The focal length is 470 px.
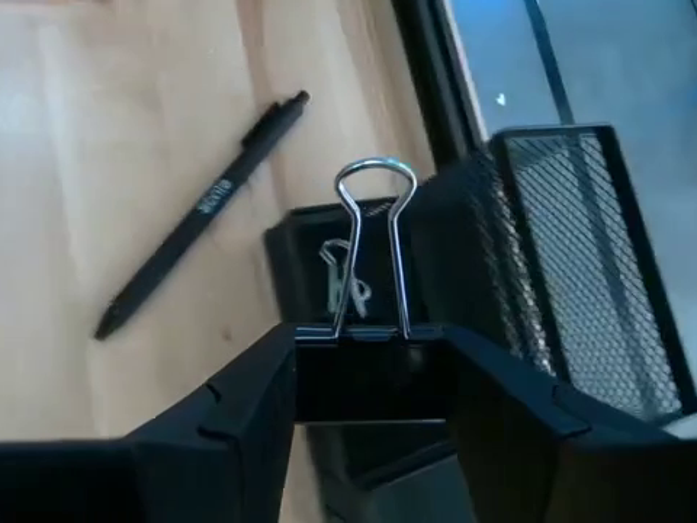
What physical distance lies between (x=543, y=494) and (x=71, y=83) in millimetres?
216

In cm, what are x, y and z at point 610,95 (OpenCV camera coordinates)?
(97.7, -62.1, 178.9)

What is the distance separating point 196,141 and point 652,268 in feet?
0.61

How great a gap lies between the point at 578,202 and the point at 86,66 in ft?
0.66

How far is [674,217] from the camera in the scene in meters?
1.81

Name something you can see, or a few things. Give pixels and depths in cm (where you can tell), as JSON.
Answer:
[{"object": "black mesh organizer", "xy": [565, 276]}, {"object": "black binder clip", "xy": [369, 369], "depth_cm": 9.7}]

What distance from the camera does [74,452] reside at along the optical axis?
1.32 inches

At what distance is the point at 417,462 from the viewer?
174mm

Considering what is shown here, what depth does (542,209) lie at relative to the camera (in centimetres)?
15.5

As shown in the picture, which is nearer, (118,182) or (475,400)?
(475,400)

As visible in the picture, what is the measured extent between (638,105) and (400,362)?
2.16m

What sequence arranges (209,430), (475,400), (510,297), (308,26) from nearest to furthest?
(209,430) → (475,400) → (510,297) → (308,26)

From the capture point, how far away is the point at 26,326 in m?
0.17

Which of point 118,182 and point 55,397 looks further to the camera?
point 118,182

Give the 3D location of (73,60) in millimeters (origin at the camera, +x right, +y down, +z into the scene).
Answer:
(-116, -85, 191)

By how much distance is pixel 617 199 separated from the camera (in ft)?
0.56

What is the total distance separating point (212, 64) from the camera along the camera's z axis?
21.8 centimetres

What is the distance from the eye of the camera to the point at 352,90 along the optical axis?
0.820 feet
